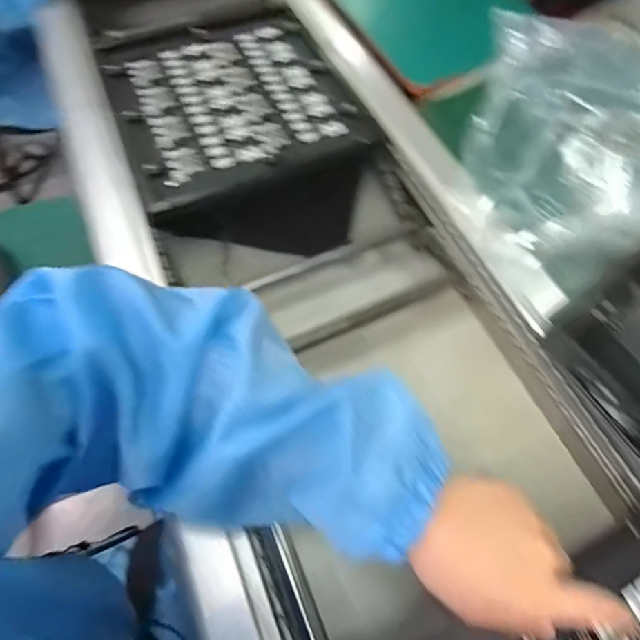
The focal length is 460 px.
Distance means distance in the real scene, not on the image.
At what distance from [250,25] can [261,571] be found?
68.7 centimetres

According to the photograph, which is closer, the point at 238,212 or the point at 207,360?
the point at 207,360

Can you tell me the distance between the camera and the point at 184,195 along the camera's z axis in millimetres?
496

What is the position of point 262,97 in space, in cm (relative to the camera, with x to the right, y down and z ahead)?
(-7.1, -28.8, 58.6)

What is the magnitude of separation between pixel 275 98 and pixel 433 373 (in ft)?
1.337

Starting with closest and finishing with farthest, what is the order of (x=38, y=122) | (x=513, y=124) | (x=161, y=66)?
(x=513, y=124) → (x=161, y=66) → (x=38, y=122)

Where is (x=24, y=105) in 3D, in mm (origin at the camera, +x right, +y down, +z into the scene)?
(-607, -449, 999)

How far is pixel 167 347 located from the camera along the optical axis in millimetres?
274

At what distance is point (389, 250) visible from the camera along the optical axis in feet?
1.890

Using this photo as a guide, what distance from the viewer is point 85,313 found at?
0.875 ft

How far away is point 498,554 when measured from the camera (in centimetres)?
26.0

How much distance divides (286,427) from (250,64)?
55.0 cm

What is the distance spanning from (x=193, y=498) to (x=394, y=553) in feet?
0.400

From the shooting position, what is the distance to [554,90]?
39.8 centimetres

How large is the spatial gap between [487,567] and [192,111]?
1.871 feet

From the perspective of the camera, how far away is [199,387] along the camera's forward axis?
0.276 m

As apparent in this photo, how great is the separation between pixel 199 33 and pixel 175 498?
2.073 ft

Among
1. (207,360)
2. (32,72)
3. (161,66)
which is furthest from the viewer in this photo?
(32,72)

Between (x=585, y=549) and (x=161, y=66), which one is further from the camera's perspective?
(x=161, y=66)

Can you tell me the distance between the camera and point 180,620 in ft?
1.476

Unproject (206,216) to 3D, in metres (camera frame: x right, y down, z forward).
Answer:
(-0.128, -0.122, 0.542)

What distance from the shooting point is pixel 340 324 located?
1.665 feet
